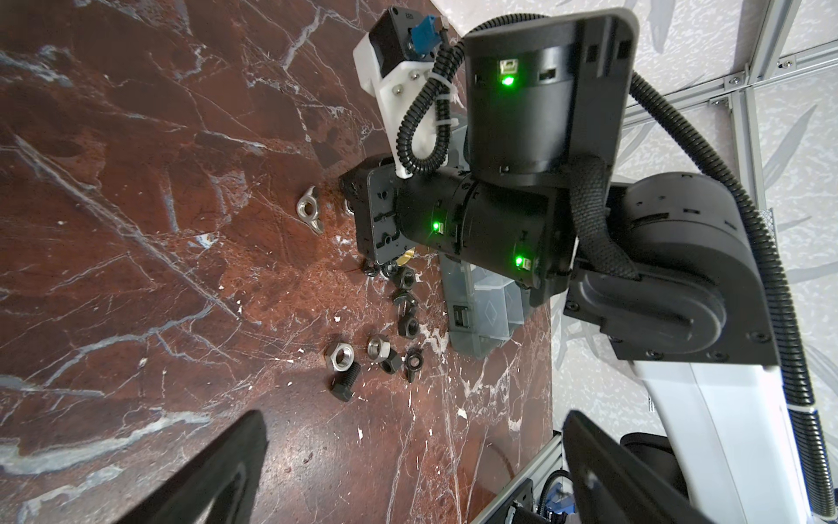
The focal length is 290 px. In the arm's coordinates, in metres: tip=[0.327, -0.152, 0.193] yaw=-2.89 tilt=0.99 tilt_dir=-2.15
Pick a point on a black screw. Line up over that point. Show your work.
Black screw: at (341, 388)
Going straight down, the gripper lands at: (225, 358)
Gap right in the picture ≈ 0.091 m
Gap up in the picture ≈ -0.035 m
Picture right, in the arm's axes = (cos(yaw), sin(yaw)) = (cos(-2.89), sin(-2.89)) = (-0.969, -0.249)
Picture up, in the arm's axes = (-sin(yaw), cos(yaw)) = (0.249, -0.969)
Move = gap right × picture right + gap up × picture up = 0.091 × (-0.969, -0.249) + (-0.035) × (0.249, -0.969) = (-0.097, 0.011) m
Goal = tip + move = (0.327, -0.152) + (-0.097, 0.011) = (0.230, -0.141) m
Length of the move = √((-0.097)² + 0.011²) = 0.098 m
Lined up to begin with (within 0.02 m)? 0.098 ≥ 0.02, so no
